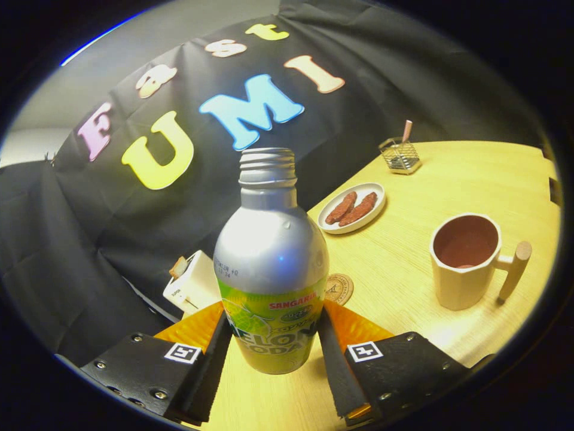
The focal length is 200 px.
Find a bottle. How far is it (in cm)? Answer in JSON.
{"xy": [271, 264], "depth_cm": 8.3}
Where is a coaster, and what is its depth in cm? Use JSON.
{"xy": [338, 288], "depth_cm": 31.7}
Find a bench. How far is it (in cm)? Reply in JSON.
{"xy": [425, 269], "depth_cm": 22.5}
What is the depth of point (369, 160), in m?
0.766
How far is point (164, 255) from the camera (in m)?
0.717
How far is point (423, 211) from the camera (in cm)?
31.8
